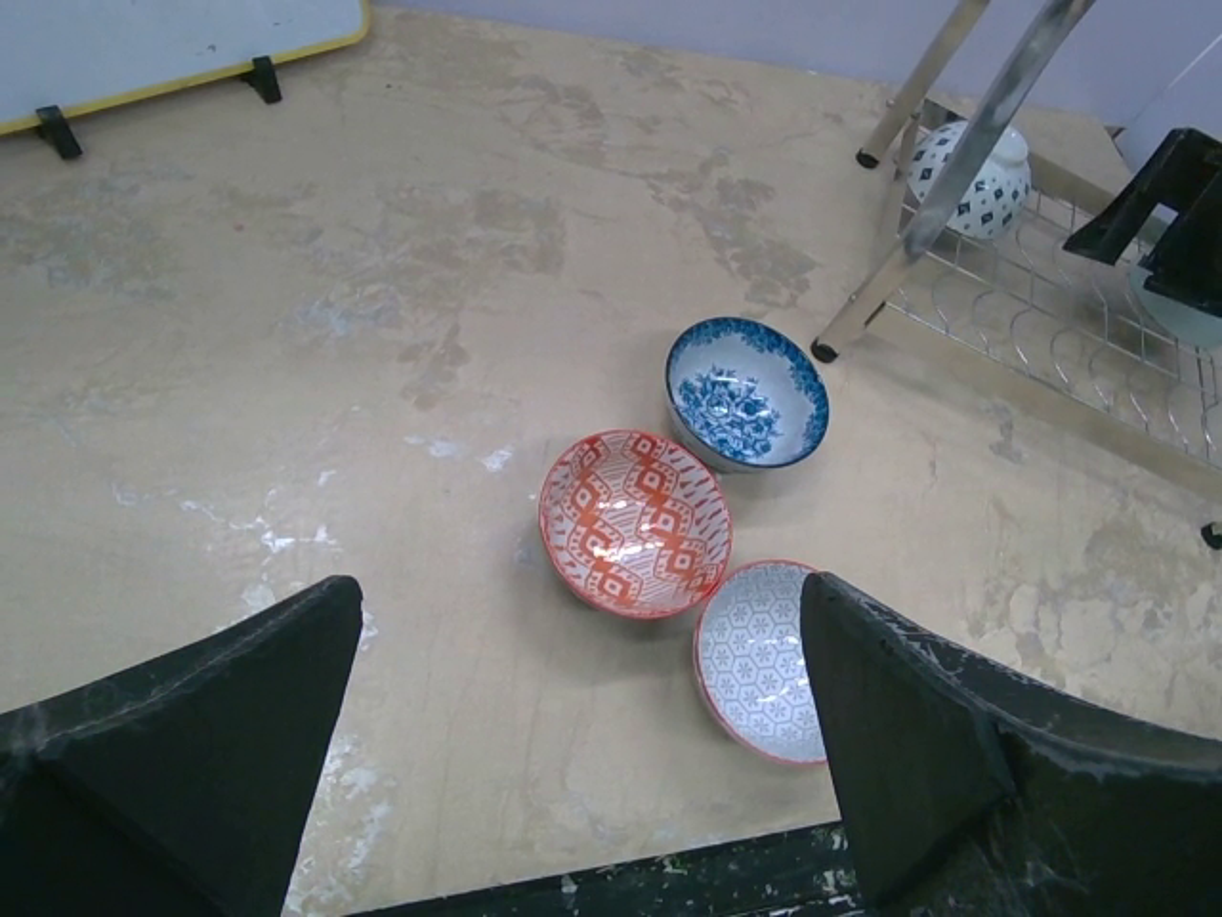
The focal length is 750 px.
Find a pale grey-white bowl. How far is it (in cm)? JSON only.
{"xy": [764, 660], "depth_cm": 45.0}
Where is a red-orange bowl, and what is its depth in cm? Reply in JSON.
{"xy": [638, 520], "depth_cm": 48.7}
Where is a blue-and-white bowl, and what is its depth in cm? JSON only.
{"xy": [747, 390], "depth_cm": 55.3}
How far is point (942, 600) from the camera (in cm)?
53.8
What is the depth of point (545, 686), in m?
0.44
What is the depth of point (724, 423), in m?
0.54
